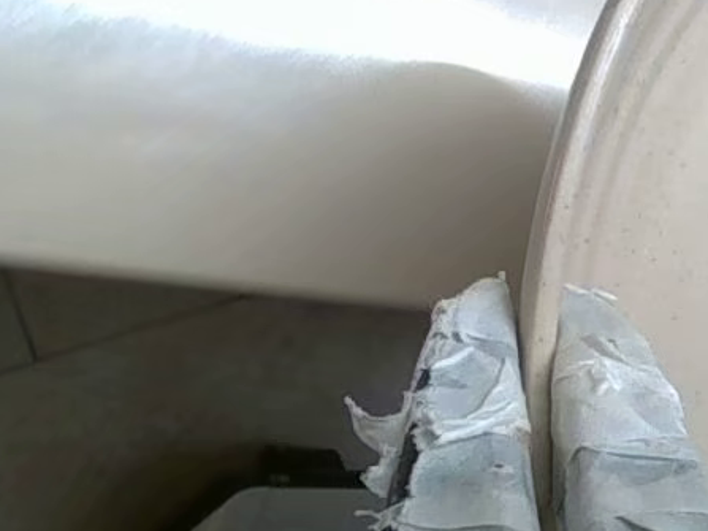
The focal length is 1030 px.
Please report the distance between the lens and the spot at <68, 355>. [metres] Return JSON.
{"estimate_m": 1.100}

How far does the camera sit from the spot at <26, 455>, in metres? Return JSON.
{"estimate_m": 1.085}

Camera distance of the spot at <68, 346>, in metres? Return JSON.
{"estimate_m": 1.100}

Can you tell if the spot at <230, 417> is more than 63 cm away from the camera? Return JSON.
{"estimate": true}

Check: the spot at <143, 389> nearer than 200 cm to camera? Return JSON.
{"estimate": true}

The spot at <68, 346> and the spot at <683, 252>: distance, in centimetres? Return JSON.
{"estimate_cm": 101.0}

